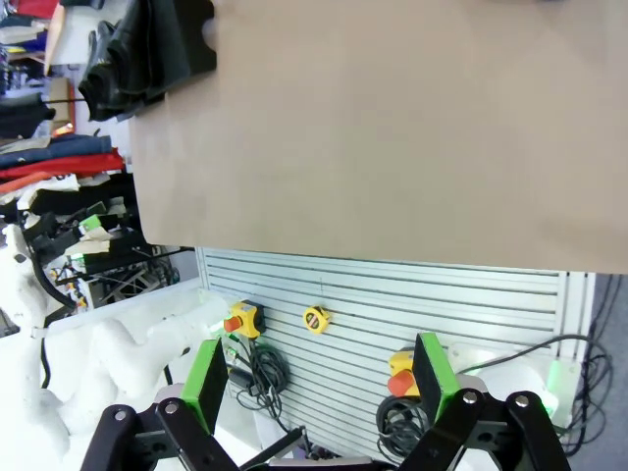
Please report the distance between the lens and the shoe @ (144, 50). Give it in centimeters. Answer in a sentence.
Relative to the camera, the shoe @ (144, 50) sits at a depth of 60.9 centimeters.
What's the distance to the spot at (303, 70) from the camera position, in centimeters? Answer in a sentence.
Looking through the camera, the spot at (303, 70) is about 50.2 centimeters away.
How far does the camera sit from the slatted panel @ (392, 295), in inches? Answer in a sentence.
The slatted panel @ (392, 295) is at a depth of 25.8 inches.
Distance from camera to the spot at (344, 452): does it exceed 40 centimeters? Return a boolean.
true
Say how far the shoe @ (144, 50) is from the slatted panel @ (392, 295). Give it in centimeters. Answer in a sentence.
The real-world distance between the shoe @ (144, 50) and the slatted panel @ (392, 295) is approximately 71.0 centimeters.
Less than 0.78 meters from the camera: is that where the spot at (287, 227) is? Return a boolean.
true
